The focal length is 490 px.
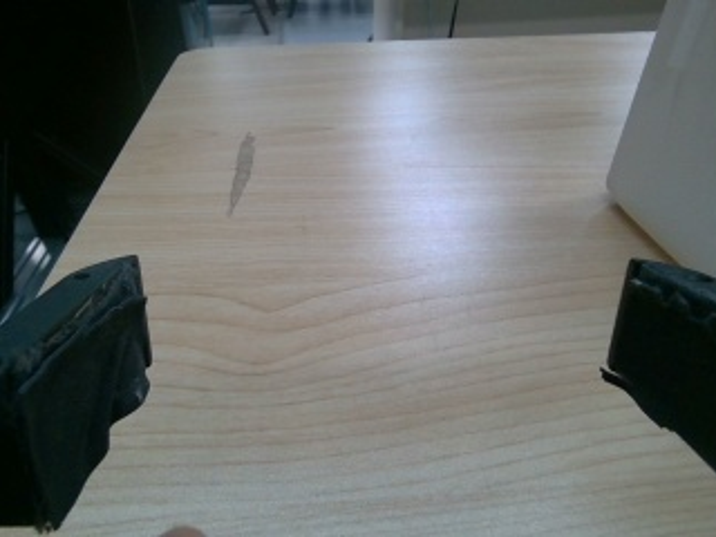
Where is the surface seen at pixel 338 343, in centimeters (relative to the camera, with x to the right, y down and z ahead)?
(-0.7, 2.5, 16.5)

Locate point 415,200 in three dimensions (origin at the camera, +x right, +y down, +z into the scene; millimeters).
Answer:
(27, -33, 238)

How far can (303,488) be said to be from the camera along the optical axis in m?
0.125

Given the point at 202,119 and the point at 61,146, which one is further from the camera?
the point at 61,146

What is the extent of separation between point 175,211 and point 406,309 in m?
0.121

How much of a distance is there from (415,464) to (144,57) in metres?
1.092

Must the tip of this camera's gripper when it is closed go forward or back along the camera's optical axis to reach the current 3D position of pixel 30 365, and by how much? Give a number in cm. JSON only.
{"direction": "back", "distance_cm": 5.6}

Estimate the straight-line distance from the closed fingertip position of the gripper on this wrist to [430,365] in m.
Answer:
0.055

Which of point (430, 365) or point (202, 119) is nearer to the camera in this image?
point (430, 365)

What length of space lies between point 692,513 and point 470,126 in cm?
23.6

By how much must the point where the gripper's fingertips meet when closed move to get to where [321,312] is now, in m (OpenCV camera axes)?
(-0.016, 0.008, 0.062)

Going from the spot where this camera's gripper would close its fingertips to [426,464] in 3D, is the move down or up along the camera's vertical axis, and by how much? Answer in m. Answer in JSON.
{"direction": "down", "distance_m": 0.045}

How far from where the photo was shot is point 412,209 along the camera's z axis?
0.231 meters

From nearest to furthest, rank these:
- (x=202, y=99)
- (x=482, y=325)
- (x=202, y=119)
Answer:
(x=482, y=325), (x=202, y=119), (x=202, y=99)

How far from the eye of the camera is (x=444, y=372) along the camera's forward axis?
0.157 meters

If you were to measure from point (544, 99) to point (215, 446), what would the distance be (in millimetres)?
318

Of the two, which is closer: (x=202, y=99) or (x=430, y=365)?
(x=430, y=365)

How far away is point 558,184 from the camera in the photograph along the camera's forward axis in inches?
9.95

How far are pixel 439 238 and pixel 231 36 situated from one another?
276.0 cm

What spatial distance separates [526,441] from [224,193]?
0.572ft

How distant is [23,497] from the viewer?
58 mm

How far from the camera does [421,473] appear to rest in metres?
0.130

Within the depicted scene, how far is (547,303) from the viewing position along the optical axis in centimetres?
18.3

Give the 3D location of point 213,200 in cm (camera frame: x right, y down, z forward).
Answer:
(-7.1, -3.3, 23.4)

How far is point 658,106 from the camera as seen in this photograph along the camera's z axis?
0.651ft

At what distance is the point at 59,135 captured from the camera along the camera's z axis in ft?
3.409

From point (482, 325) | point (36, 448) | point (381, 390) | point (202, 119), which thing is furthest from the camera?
point (202, 119)
